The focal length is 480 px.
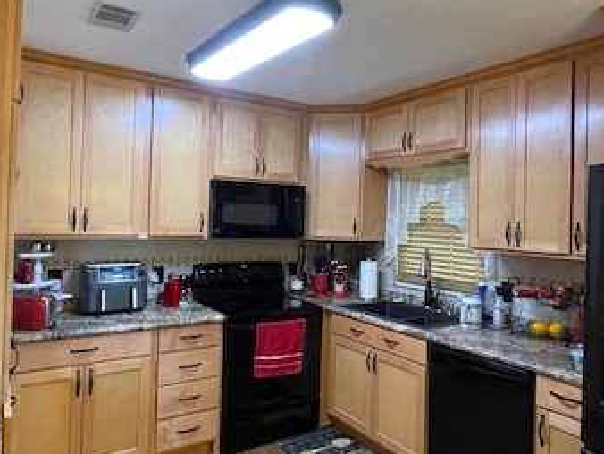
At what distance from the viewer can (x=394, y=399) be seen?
9.22 feet

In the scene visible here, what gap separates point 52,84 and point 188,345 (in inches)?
66.0

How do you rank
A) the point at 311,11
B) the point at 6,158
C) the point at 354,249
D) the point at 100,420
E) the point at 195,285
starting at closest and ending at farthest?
1. the point at 6,158
2. the point at 311,11
3. the point at 100,420
4. the point at 195,285
5. the point at 354,249

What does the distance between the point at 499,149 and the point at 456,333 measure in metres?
1.03

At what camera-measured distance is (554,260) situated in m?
2.62

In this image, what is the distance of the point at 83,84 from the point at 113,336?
4.76 feet

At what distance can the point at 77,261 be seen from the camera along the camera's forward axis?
3122 millimetres

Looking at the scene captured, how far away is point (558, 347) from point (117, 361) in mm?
2294

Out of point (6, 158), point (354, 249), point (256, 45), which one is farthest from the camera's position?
point (354, 249)

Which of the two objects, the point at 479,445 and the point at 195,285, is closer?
the point at 479,445

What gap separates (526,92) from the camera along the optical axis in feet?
7.95

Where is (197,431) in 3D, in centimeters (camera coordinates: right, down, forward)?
(-62, 122, 291)

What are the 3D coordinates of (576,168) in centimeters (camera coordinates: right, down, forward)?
(130, -28, 220)

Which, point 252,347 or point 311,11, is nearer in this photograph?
point 311,11

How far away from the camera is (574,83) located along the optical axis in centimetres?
222

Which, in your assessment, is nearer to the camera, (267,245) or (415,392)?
(415,392)

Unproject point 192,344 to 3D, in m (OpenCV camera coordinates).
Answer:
(-0.65, 0.69, 2.89)

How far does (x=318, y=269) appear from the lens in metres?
3.93

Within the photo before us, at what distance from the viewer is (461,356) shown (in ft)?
7.74

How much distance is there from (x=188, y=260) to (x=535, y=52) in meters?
2.56

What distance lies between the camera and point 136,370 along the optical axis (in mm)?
2721

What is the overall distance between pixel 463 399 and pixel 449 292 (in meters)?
0.99

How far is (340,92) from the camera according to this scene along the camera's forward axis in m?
3.19
